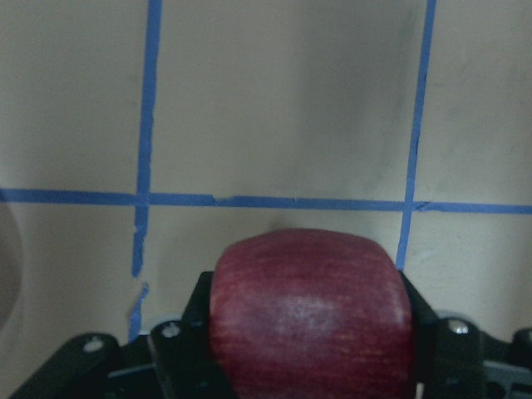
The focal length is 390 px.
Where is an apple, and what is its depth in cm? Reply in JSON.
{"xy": [311, 315], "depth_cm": 11.3}
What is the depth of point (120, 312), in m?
0.304
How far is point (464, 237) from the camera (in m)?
0.401
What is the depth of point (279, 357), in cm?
11.0
